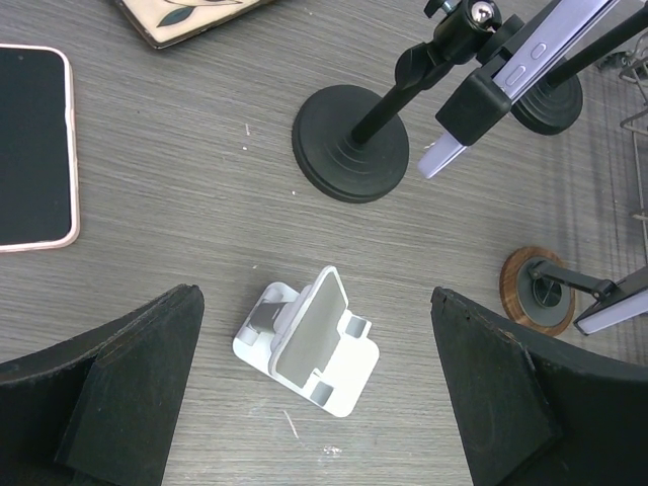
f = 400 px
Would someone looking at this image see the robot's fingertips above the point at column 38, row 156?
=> no
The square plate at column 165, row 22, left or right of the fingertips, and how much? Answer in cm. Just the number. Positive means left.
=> +12.3
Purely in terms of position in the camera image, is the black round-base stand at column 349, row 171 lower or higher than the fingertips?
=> higher
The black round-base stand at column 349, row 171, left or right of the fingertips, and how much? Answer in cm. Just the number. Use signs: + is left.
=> -2.6
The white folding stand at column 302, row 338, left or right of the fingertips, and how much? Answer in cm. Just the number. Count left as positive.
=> +0.8
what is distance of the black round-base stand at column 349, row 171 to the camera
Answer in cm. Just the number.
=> 34.3
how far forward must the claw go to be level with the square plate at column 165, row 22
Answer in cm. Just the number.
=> 26.0
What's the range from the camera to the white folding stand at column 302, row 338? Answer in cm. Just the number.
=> 20.9
